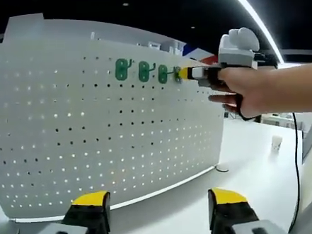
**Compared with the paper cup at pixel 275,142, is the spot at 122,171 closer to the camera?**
yes

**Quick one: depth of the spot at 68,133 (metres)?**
About 0.238 metres.

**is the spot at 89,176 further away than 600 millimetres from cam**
no

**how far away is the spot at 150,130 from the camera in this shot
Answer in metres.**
The spot at 150,130 sits about 0.340 metres away.

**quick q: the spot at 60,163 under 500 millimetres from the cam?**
yes

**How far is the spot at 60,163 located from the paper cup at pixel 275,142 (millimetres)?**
About 953 millimetres.

